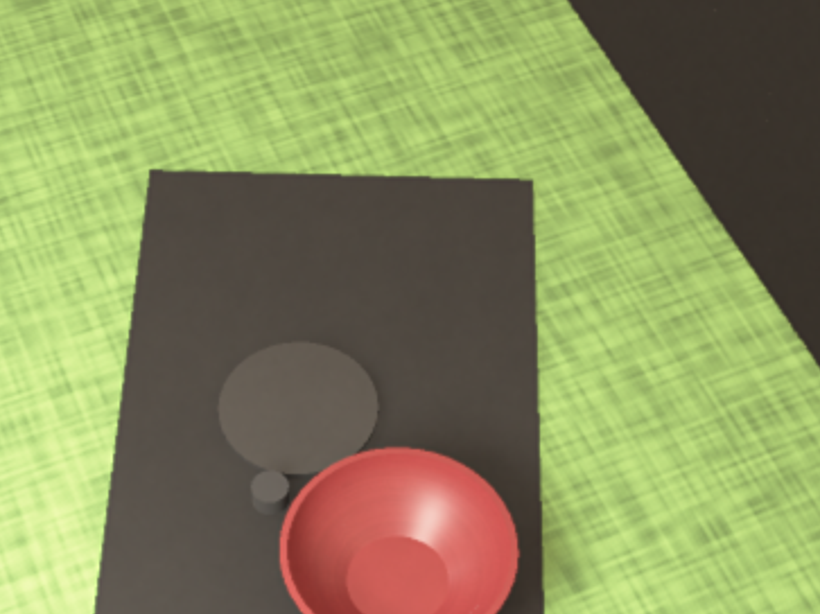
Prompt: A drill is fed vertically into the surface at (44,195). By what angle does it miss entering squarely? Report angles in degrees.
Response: roughly 0°

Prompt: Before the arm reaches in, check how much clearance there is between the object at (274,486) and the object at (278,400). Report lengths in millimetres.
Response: roughly 6 millimeters

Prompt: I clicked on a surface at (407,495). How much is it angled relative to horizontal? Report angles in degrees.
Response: roughly 43°

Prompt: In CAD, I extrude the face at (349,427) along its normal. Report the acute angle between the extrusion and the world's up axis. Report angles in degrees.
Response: roughly 0°

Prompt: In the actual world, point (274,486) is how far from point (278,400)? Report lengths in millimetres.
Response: roughly 67 millimeters

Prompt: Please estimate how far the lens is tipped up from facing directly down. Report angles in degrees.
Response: roughly 37°

